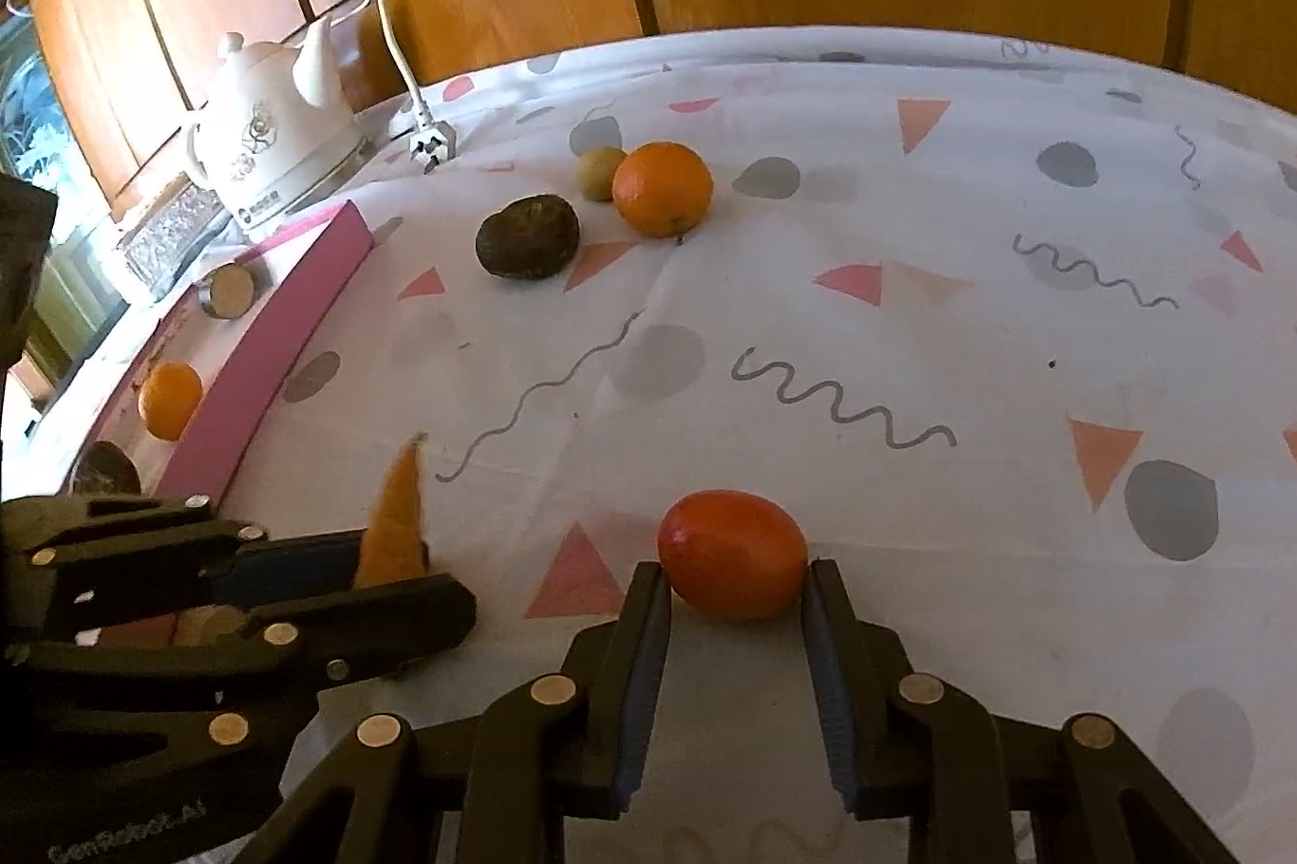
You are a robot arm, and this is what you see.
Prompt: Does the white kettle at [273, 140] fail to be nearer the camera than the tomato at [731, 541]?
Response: yes

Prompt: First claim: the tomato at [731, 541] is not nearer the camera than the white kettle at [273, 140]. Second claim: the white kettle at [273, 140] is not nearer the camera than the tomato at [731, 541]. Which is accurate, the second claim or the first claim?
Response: the second claim

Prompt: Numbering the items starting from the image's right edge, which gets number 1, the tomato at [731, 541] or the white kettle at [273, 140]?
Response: the tomato

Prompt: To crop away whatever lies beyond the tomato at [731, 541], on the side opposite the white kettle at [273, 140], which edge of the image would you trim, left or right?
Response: right

